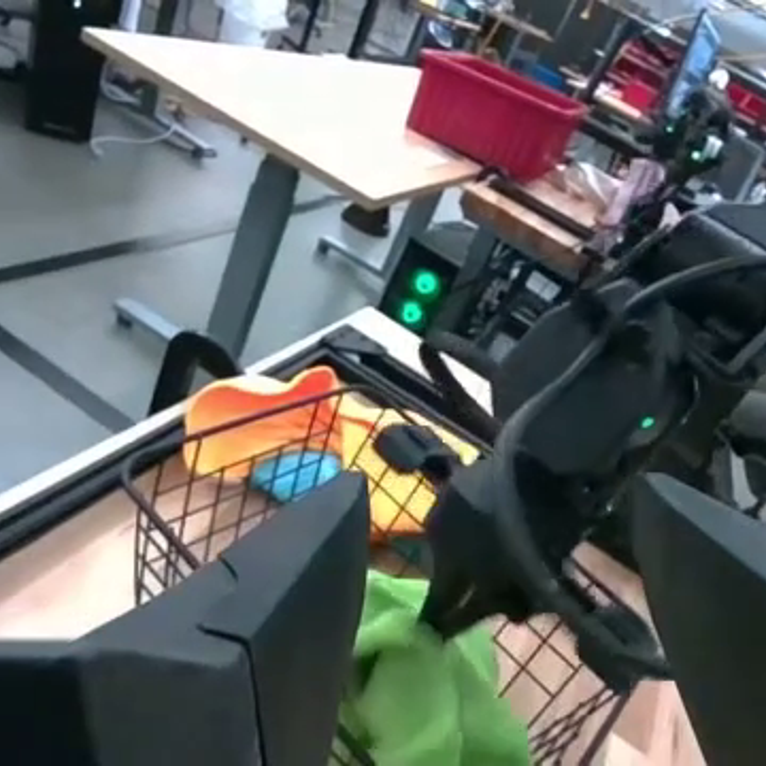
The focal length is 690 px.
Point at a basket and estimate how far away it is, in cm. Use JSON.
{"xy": [481, 109], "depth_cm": 191.4}
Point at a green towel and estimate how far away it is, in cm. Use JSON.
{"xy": [426, 713], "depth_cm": 36.7}
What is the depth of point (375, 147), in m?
1.668
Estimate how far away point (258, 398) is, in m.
0.582
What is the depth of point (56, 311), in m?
2.066
